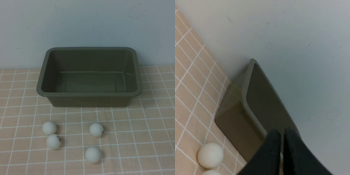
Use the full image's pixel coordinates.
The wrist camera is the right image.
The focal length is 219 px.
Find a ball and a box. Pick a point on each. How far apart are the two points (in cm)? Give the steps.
Ball: at (210, 155), depth ~ 34.4 cm
Box: at (236, 114), depth ~ 42.2 cm
Gap in the image plane ~ 6.1 cm
Depth gap = 42.2 - 34.4 = 7.8 cm
Straight-line distance = sqrt(gap in the image plane**2 + depth gap**2) = sqrt(6.1**2 + 7.8**2) = 9.9 cm
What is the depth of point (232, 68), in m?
0.602
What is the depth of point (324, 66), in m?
0.606
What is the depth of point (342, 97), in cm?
65.9
